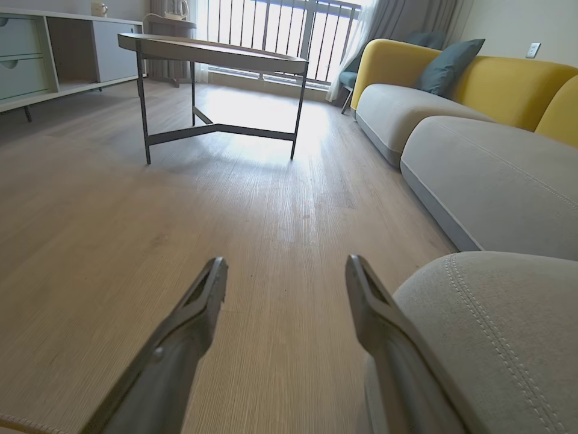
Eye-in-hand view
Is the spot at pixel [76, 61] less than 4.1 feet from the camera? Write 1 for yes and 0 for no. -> 0
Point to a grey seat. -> [530, 337]
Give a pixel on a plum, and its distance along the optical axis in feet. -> I can't spot any plum.
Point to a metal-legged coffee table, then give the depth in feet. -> [211, 54], 3.3 feet
